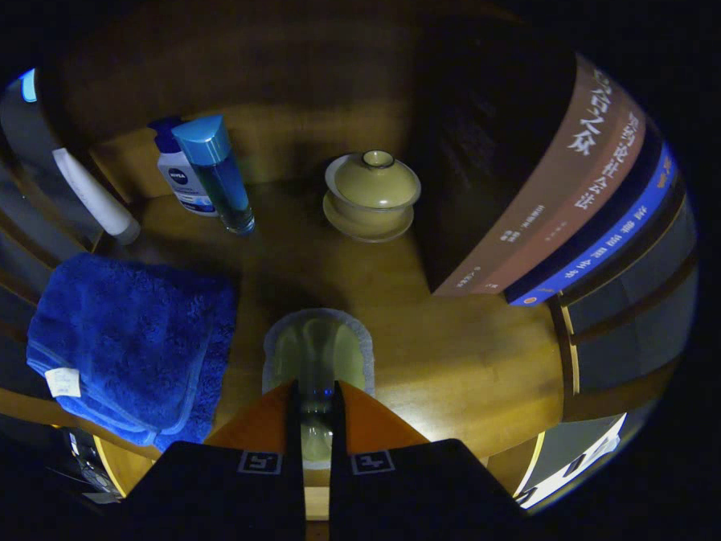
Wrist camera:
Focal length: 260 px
The saucer seen at (370, 235) is how far from the camera? No need to be exact. Reply in plain English. -> Estimated at 9 inches.
Checking: how far is the point at (321, 247) from my camera right now? No need to be exact. Reply in plain English. -> Roughly 10 inches.
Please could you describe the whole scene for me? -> A dimly lit wooden surface is seen through a wide, round lens, with a dark and orange gripper reaching in from the bottom. A blue towel, two bottles and a white tube are on the left, and a pale lidded cup stands near the back. Books with Chinese characters on their spines stand on the right.
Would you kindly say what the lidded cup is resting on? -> The lidded cup is resting on a saucer.
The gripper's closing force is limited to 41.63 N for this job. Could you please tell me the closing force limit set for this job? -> The closing force limit is 41.63 N.
How long would a straight line from the white lotion bottle seen at (181, 176) to the saucer seen at (370, 235) be? No need to be exact. Reply in plain English. -> My estimate is 7 inches.
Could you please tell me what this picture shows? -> It shows a fisheye view of a gripper over a wooden surface holding toiletries, a folded towel, a lidded cup and some books.
